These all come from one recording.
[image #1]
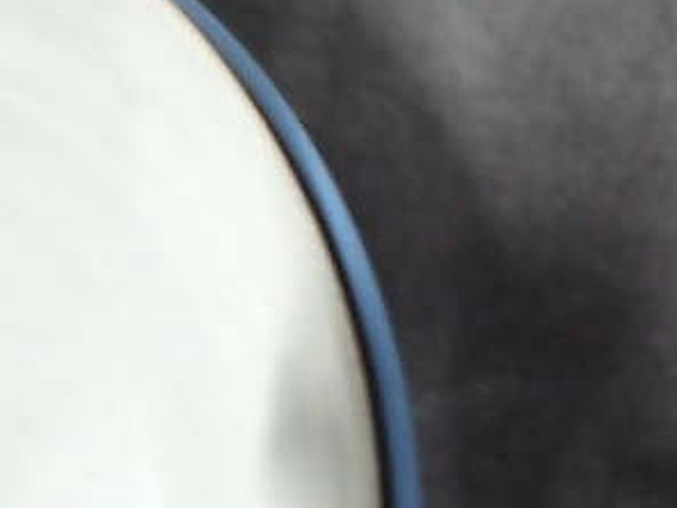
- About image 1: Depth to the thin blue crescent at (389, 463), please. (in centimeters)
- I'd estimate 12.8 cm.
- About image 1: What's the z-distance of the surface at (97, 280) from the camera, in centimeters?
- Depth: 16.1 cm.
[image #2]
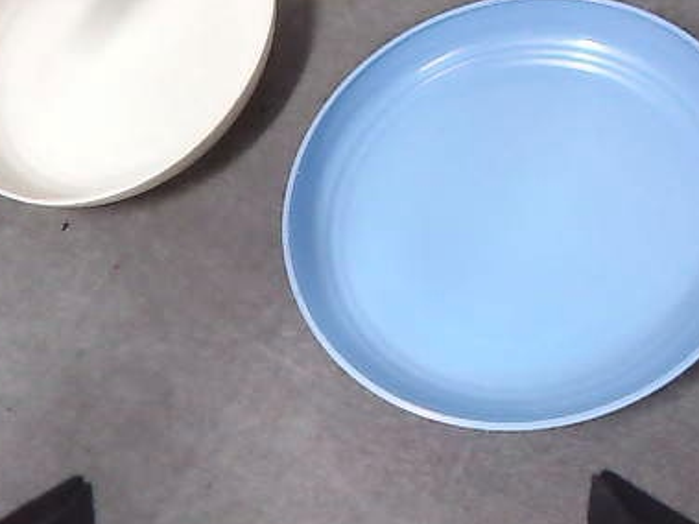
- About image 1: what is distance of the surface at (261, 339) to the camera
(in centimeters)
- Around 14.7 cm.
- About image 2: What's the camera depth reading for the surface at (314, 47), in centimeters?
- The depth is 43.8 cm.
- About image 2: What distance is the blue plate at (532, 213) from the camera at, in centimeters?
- I'd estimate 36.5 cm.
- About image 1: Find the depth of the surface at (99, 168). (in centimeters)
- That's 16.0 cm.
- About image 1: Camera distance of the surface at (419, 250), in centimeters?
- Somewhere near 15.3 cm.
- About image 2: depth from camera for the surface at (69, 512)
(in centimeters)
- The surface at (69, 512) sits about 11.1 cm away.
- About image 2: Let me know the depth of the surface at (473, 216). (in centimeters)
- The surface at (473, 216) sits about 37.1 cm away.
